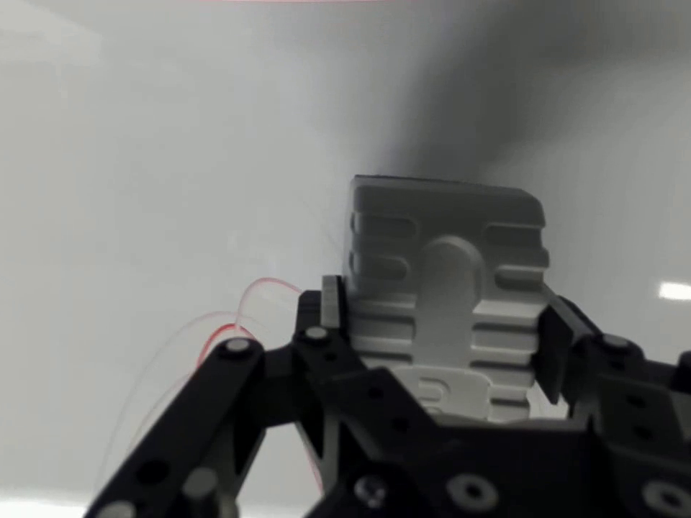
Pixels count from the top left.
Operator: Now determine: the grey eraser at (452, 208) or the surface at (80, 206), which is farther from the camera?
A) the grey eraser at (452, 208)
B) the surface at (80, 206)
Robot: B) the surface at (80, 206)
Operator: What's the range from the camera to the surface at (118, 363)?
A) 16.2 cm
B) 42.0 cm
C) 26.1 cm
D) 67.7 cm
Robot: C) 26.1 cm
Operator: How much distance separates the camera from the surface at (90, 175)?
A) 35.9 cm
B) 23.3 cm
Robot: B) 23.3 cm
Operator: Tell me how far into the scene the surface at (582, 289) sits, measured from the camera.
A) 13.3 cm
B) 24.5 cm
C) 7.2 cm
Robot: B) 24.5 cm
Operator: Determine the distance from the surface at (80, 206) to the grey eraser at (452, 208).
A) 74.2 cm
B) 36.0 cm
C) 17.5 cm
D) 152.8 cm
Robot: C) 17.5 cm
